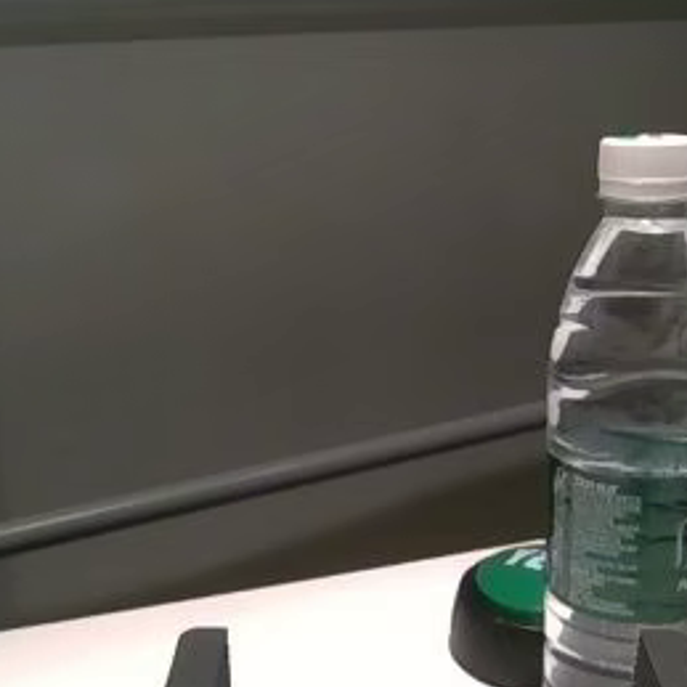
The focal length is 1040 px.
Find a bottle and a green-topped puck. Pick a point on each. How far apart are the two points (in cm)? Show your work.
Bottle: at (643, 346), depth ≈ 32.6 cm
Green-topped puck: at (497, 616), depth ≈ 42.8 cm
Gap in the image plane ≈ 11.4 cm
Depth gap = 42.8 - 32.6 = 10.2 cm
Distance = √(gap in the image plane² + depth gap²) = √(11.4² + 10.2²) = 15.3 cm
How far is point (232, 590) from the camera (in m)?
1.004
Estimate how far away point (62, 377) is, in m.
0.879
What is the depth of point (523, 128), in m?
1.017
